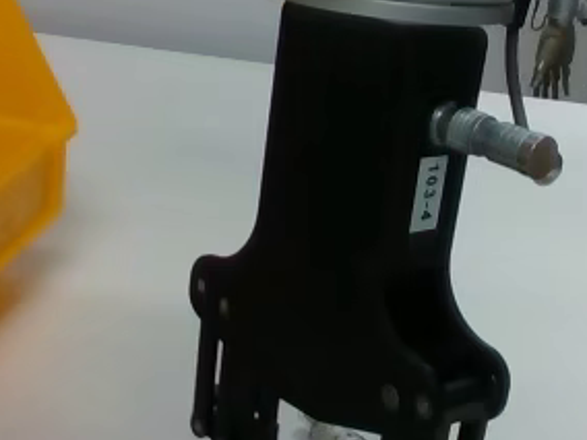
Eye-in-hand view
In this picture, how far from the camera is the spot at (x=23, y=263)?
about 0.525 m
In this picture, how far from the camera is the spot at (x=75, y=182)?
about 0.612 m
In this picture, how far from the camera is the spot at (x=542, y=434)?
about 0.442 m
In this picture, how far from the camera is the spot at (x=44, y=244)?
about 0.545 m
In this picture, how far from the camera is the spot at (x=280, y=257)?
about 0.282 m
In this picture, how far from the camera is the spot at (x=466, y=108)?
about 0.263 m
